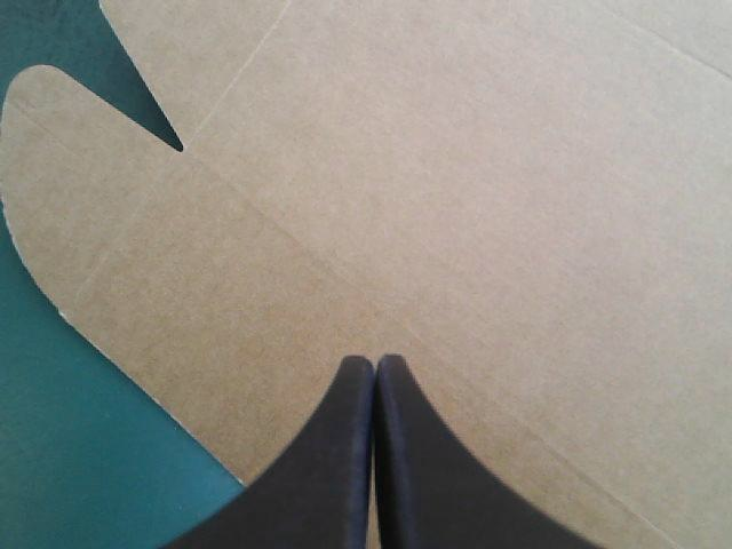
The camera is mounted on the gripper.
1. What depth does the camera see the lid at (435, 206) at?
A. 0.250 meters
B. 1.634 meters
C. 0.467 meters
D. 0.874 meters
A.
2. farther from camera: the spot at (96, 447) than the spot at (703, 336)?
A. Yes
B. No
A.
3. distance from camera to the spot at (341, 219)?
A. 0.261 meters
B. 0.142 meters
A.
